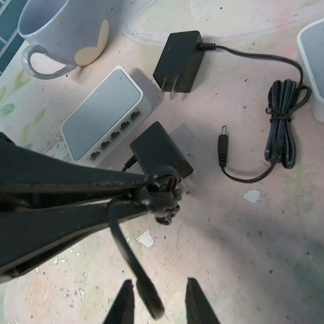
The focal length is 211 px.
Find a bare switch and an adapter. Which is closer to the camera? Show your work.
Bare switch: pixel (105, 115), depth ≈ 23.2 cm
Adapter: pixel (158, 149), depth ≈ 18.0 cm
Depths: 18.0 < 23.2
Answer: adapter
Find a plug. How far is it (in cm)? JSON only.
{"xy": [149, 298], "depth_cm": 7.0}
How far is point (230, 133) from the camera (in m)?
0.183
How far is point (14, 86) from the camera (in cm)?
42.2
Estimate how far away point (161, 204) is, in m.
0.086
